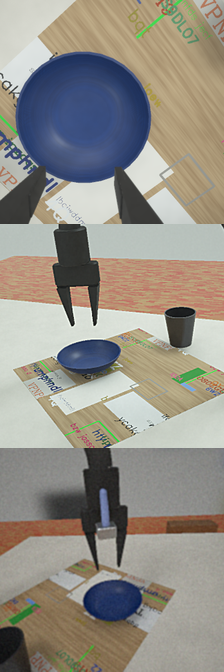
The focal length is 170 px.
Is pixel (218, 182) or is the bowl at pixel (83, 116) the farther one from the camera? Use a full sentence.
Measured from the camera, the farther of pixel (218, 182) and the bowl at pixel (83, 116) is pixel (218, 182).
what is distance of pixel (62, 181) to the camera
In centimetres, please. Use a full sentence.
The camera is separated from pixel (62, 181) by 26.1 cm.
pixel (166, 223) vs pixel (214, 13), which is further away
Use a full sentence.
Ranking pixel (166, 223) and pixel (214, 13) by depth, the farther comes out as pixel (166, 223).
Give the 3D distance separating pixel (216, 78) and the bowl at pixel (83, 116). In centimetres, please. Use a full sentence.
distance from pixel (216, 78) to the bowl at pixel (83, 116) is roughly 19.7 cm
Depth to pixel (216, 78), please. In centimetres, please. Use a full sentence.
Judging by eye, pixel (216, 78) is 25.3 cm from the camera.
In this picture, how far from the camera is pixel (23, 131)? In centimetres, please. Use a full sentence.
From the viewpoint of this photo, pixel (23, 131) is 20.3 cm away.
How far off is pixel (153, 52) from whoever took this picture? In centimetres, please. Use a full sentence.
In this image, the depth of pixel (153, 52) is roughly 23.5 cm.
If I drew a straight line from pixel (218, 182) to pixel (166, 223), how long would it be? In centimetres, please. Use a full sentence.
The real-world distance between pixel (218, 182) and pixel (166, 223) is approximately 10.9 cm.
